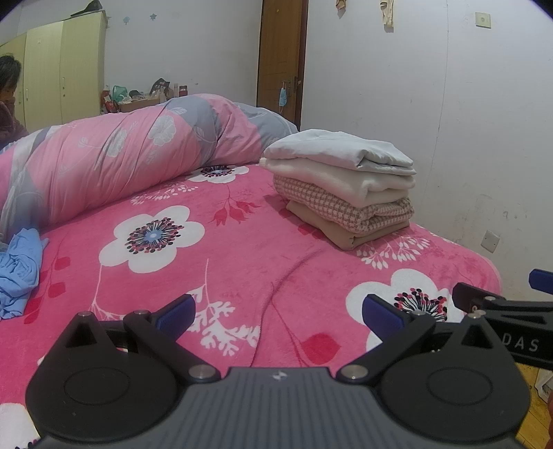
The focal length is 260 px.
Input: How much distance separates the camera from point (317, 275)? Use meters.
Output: about 0.432 m
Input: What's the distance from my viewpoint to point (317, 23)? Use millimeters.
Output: about 1431 mm
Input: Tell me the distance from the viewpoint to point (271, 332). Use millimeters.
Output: about 326 mm
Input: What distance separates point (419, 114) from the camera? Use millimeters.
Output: about 1084 mm
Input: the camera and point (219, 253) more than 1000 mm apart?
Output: no
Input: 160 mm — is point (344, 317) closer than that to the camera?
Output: no
